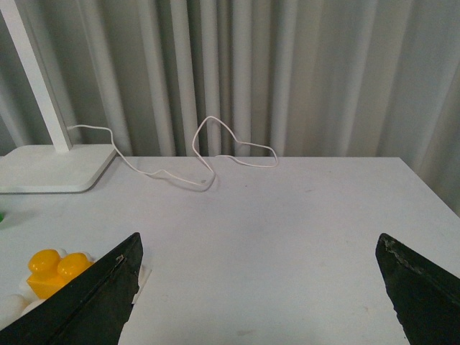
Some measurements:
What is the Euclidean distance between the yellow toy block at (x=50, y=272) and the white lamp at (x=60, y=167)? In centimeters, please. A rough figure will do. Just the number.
31
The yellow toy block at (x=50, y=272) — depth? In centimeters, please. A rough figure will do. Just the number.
28
